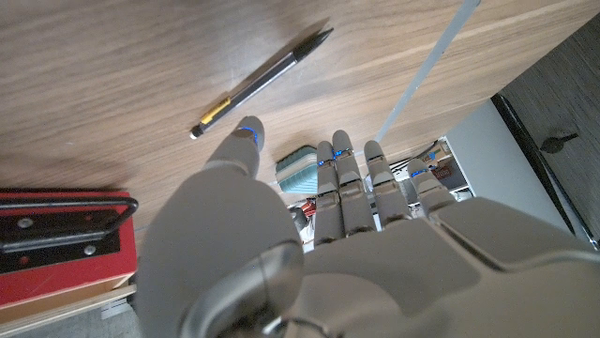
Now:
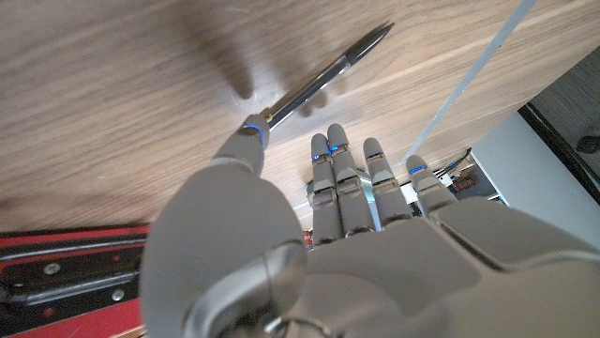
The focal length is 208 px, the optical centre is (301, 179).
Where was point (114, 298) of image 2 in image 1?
[86, 252]
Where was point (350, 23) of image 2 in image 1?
[293, 25]
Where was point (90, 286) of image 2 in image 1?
[63, 241]
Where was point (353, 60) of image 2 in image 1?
[299, 58]
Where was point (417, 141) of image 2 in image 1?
[381, 130]
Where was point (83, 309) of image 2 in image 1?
[57, 259]
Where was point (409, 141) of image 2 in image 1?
[373, 130]
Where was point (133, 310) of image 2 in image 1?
[105, 265]
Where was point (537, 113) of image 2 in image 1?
[513, 111]
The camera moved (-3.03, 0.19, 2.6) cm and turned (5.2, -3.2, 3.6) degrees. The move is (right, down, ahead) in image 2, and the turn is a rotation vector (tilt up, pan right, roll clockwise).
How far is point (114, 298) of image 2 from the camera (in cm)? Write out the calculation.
Match in image 1: (86, 252)
Lens distortion: small, but non-square pixels can throw off triangulation
Depth ~ 18.1 cm
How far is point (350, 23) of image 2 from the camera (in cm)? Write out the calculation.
Match in image 1: (293, 25)
Lens distortion: small, but non-square pixels can throw off triangulation
Depth ~ 11.7 cm
